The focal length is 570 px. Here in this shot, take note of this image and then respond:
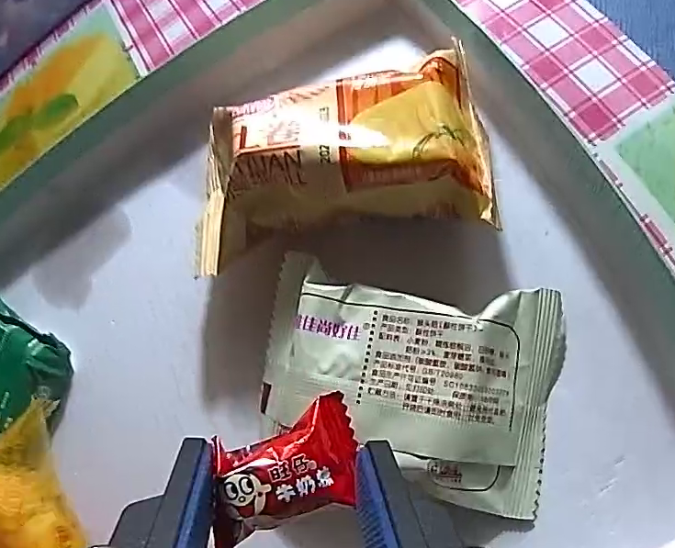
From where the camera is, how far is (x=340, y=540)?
157 millimetres

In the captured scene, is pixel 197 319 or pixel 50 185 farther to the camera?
pixel 50 185

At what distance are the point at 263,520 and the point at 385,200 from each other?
91mm

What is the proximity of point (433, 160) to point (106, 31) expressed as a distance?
0.22m

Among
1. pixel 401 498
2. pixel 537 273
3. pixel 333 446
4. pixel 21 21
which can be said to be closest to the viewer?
pixel 401 498

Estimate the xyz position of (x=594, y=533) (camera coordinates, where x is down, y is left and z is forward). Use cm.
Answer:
(7.2, -7.6, 13.7)

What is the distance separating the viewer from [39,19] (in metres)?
0.28

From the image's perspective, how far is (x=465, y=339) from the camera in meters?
0.15

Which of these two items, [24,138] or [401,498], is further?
[24,138]

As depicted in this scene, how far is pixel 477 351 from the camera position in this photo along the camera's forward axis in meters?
0.15

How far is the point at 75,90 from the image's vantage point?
26.6cm

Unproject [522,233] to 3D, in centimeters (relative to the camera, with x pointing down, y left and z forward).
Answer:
(-1.3, -5.8, 17.1)

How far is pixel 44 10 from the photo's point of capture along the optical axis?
0.929ft

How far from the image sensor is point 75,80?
26.8cm

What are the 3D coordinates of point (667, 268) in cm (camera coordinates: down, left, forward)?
(-0.3, -8.6, 12.8)

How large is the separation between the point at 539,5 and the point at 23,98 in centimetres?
27.6

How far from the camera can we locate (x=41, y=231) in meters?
0.23

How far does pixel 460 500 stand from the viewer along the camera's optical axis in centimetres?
14.6

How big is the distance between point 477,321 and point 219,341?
89 millimetres

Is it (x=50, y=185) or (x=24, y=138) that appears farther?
(x=24, y=138)

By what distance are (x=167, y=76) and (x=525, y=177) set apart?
0.458 ft

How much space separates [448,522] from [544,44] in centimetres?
17.5

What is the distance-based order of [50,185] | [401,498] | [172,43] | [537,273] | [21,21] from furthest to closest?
[21,21] → [172,43] → [50,185] → [537,273] → [401,498]
